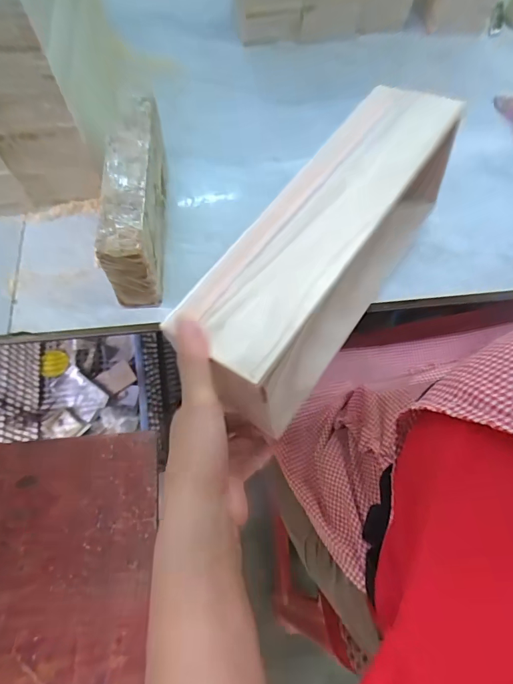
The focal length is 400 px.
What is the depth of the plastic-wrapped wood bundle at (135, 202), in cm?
42.7
